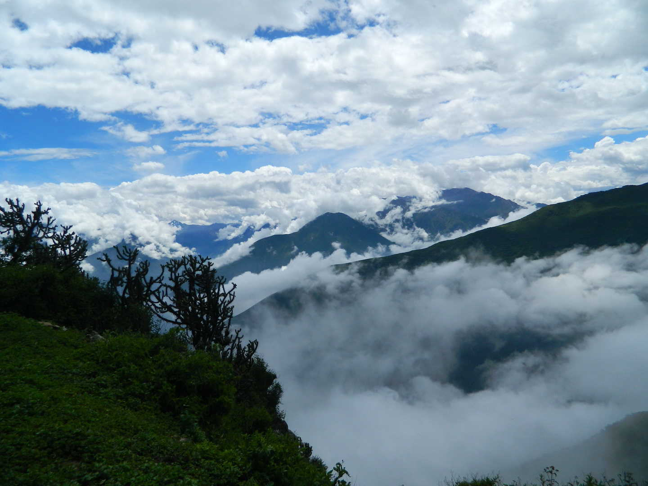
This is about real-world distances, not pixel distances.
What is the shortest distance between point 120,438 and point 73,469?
1.51 m

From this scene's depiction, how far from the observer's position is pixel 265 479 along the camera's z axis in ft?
28.6

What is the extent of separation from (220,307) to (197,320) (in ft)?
5.10

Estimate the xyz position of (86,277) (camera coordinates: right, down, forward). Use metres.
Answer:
(-15.26, 2.24, 22.34)

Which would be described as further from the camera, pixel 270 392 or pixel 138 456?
pixel 270 392

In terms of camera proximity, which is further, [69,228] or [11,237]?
[69,228]

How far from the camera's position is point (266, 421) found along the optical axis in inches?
605

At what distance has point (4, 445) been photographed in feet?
22.2

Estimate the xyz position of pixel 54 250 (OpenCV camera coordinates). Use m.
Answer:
(-20.75, 0.61, 26.83)

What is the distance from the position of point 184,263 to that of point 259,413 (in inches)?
476

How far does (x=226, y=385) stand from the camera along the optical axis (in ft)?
44.0

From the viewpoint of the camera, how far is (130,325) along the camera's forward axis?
20188 millimetres

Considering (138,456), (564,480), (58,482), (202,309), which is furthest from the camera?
(564,480)

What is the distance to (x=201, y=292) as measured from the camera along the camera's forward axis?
2253cm

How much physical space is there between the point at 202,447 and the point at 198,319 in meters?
13.9

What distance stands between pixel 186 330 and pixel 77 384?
991cm

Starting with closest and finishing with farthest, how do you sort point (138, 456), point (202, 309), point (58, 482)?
point (58, 482), point (138, 456), point (202, 309)

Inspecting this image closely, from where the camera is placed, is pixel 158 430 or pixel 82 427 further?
pixel 158 430

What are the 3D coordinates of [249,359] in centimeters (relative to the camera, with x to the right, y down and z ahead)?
(-513, 802, 2400)

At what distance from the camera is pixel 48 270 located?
17.8m

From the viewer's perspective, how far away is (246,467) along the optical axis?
348 inches

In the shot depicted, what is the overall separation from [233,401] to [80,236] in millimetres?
27564

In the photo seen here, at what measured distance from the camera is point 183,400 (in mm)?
11844
